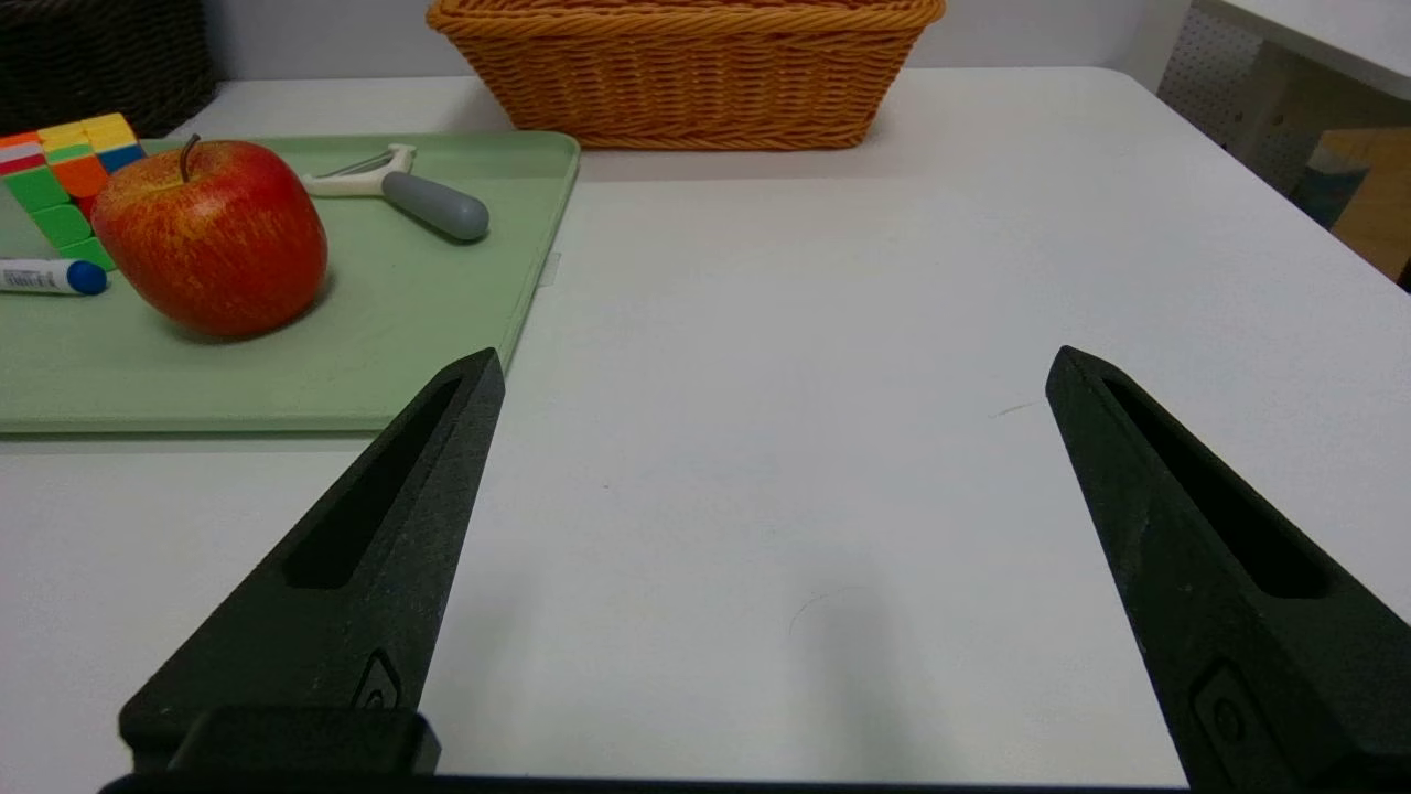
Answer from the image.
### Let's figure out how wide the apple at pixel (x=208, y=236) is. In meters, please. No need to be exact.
The apple at pixel (x=208, y=236): about 0.07 m.

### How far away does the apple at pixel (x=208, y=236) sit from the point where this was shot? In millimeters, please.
Depth: 270 mm.

